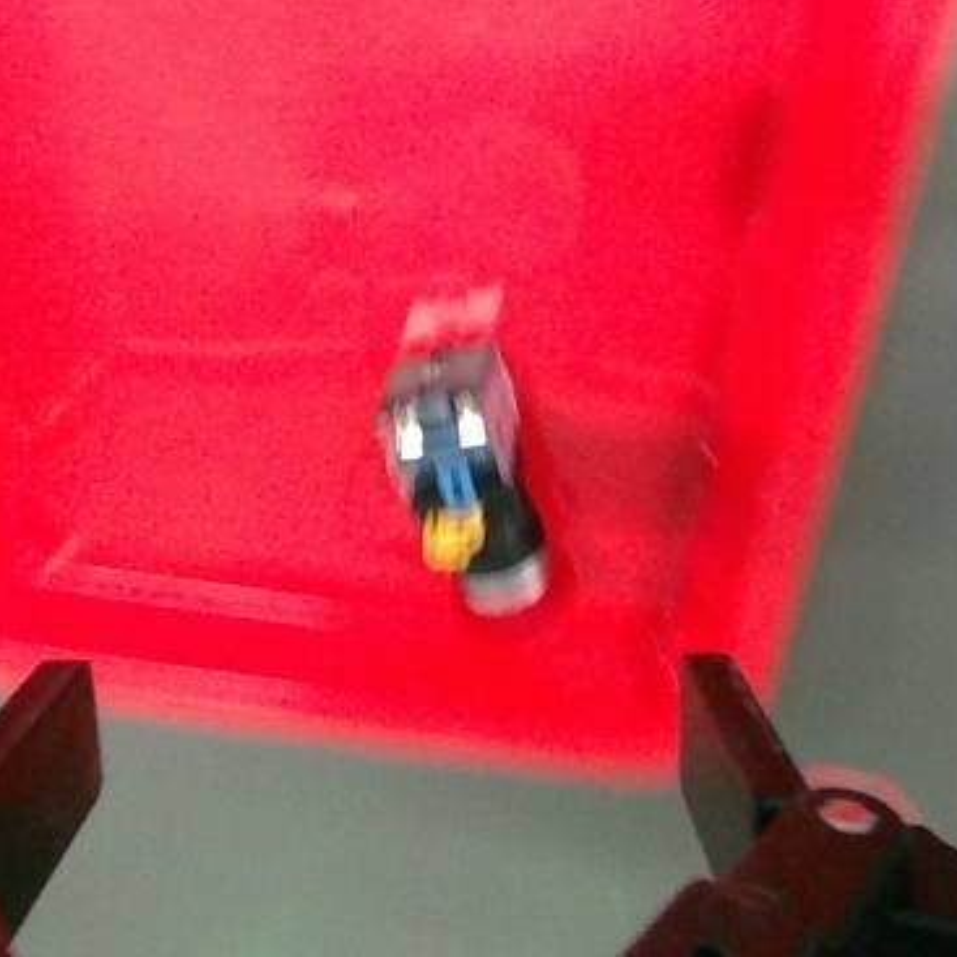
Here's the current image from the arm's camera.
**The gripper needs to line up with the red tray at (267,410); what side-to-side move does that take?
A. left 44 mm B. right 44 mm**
A

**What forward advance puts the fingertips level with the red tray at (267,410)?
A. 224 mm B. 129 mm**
B

